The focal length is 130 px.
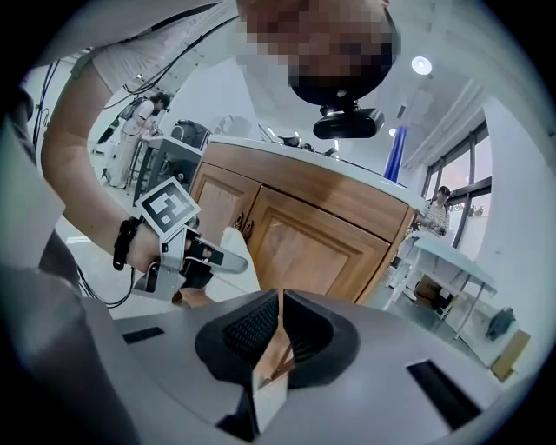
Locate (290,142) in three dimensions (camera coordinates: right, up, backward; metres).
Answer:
(0.142, 1.151, -1.696)

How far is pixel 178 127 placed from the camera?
163.0 cm

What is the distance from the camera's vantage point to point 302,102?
5033 millimetres

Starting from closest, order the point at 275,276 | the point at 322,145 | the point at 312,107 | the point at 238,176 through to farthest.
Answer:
the point at 275,276 < the point at 238,176 < the point at 312,107 < the point at 322,145

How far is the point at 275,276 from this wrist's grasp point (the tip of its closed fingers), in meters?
0.193

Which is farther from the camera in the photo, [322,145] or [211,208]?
[322,145]

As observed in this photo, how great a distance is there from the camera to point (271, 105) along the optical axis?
5.794m

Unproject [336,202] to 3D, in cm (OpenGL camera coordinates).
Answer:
(10.6, 4.0, -23.7)

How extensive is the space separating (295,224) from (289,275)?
0.110 meters

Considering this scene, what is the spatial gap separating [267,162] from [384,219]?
27.8 cm

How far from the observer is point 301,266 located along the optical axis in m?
0.264

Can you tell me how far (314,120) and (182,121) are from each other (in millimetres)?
6238

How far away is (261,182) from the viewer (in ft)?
0.998

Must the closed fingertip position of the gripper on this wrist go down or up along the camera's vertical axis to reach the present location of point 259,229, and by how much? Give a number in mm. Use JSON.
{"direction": "up", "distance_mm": 39}

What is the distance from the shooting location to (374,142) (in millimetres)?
4766

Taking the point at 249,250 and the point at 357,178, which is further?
the point at 249,250

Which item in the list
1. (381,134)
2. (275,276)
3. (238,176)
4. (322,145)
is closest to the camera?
(275,276)

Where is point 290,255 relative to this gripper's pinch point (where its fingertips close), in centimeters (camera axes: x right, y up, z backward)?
(2.8, -1.5, -16.7)

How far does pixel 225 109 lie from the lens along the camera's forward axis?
3.092 m

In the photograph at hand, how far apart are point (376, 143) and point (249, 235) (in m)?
7.375

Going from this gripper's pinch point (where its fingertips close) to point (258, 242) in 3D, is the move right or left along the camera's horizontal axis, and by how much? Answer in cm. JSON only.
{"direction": "left", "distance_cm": 4.5}

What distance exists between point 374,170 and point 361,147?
1.346 m

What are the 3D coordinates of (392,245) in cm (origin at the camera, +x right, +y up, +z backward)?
(19.7, -4.0, -19.0)

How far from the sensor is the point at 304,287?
25.9cm

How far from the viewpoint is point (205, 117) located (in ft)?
8.984

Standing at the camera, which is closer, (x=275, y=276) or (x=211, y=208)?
(x=275, y=276)

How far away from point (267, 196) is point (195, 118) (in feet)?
13.388
